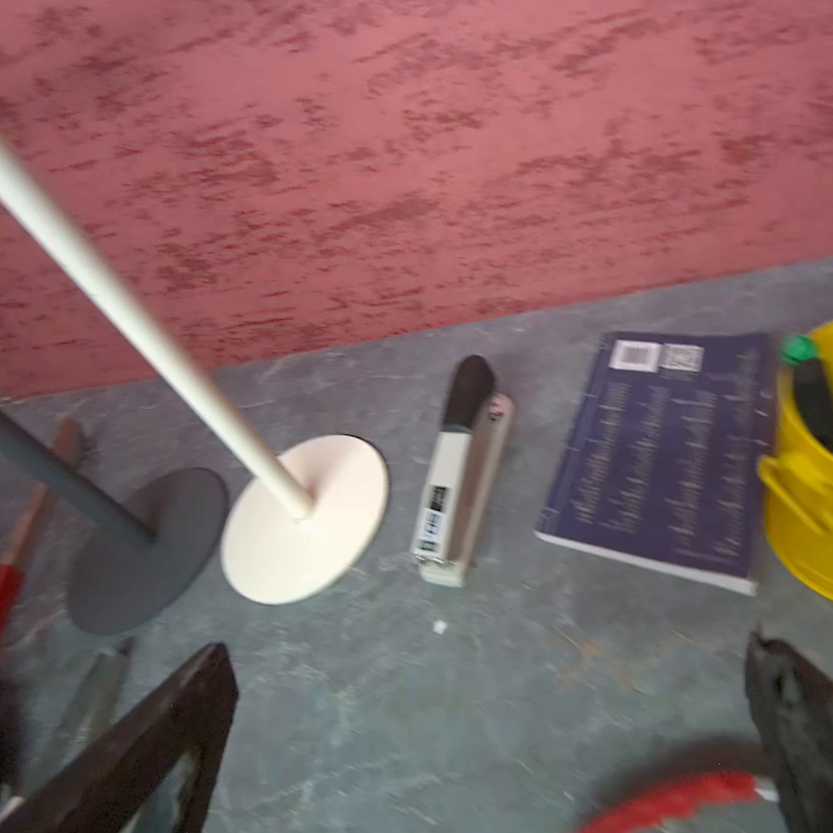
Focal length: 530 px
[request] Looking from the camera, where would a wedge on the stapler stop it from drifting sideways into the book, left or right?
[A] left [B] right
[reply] B
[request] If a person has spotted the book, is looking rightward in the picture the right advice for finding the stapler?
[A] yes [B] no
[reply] B
